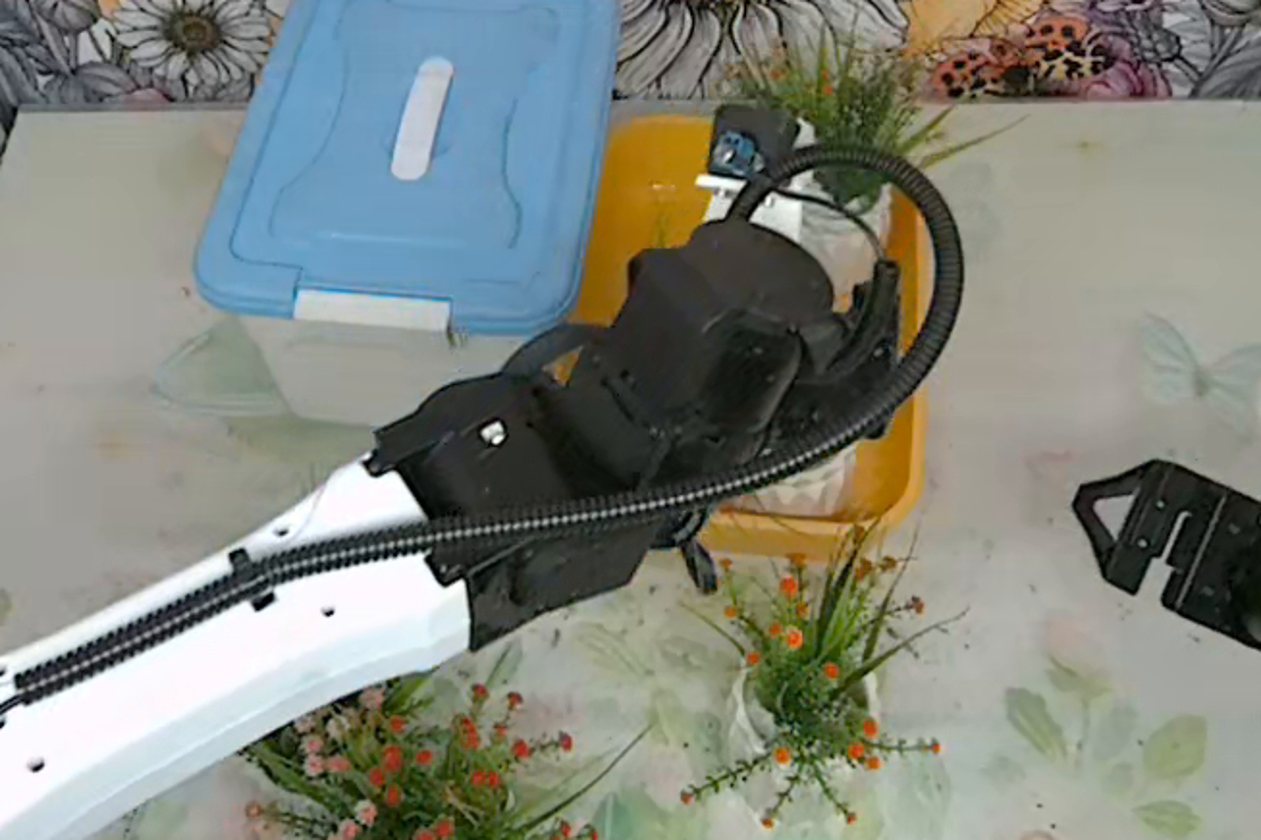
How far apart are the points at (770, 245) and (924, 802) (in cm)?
48.7
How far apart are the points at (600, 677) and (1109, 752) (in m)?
0.315
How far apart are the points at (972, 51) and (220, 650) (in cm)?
94.4
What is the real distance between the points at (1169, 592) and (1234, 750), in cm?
26.6
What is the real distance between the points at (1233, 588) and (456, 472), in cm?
40.3
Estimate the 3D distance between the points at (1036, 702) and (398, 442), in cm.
56.7
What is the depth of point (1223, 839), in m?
0.860
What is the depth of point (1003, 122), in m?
1.043
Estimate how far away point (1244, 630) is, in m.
0.697
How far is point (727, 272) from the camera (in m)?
0.513
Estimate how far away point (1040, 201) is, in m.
1.167
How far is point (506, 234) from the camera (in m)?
0.927
